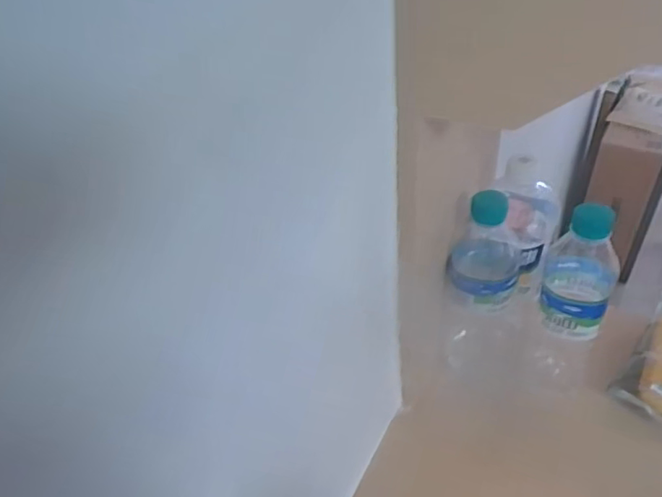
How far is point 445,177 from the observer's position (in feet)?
1.47

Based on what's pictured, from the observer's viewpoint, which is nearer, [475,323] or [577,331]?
[577,331]

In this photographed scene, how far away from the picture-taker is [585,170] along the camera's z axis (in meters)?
1.90

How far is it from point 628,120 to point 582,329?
5.223 ft

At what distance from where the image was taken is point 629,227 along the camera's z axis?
1.87 m

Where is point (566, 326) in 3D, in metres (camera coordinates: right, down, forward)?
(0.214, 0.071, 0.508)

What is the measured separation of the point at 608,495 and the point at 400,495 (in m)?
0.20

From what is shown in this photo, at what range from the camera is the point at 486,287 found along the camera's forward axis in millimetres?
526

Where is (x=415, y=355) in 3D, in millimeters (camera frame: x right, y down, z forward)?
(87, 110, 570)

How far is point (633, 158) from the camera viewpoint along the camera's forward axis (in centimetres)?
172.6

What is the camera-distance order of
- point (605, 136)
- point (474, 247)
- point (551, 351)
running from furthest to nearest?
point (605, 136), point (551, 351), point (474, 247)

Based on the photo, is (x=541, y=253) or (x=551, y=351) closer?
(x=541, y=253)

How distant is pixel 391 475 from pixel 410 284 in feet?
0.67

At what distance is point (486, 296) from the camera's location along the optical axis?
529mm

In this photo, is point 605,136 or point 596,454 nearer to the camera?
point 596,454

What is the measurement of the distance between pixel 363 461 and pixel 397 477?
0.127 ft

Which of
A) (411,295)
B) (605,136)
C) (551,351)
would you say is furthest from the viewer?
(605,136)

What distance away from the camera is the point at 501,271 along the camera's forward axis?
0.52 meters

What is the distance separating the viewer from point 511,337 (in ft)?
2.07

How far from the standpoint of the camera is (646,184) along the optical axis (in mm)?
1777

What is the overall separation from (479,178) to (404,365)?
207 millimetres

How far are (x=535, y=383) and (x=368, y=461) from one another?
0.663 feet

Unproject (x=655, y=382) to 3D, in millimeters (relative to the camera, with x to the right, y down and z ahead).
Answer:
(322, 133, 555)
